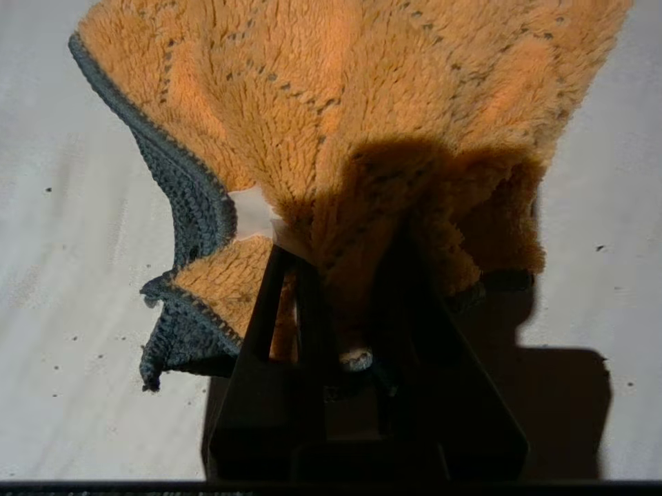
Query: Please tell me whether the cloth @ (347,111) or the spot at (625,69) is farther from the camera.
Result: spot at (625,69)
Query: please estimate depth for the spot at (356,254)
[centimeters] Digits only.
Result: 10.3
Query: What's the distance from my viewpoint to the spot at (63,435) (centimeters)? Digits only.
Result: 15.4
Query: Compare the depth of the spot at (363,98) and the spot at (559,203). Which is farther?
Result: spot at (559,203)
Query: what is distance of the spot at (436,249) to the camera
[centimeters] Digits only.
Result: 11.1
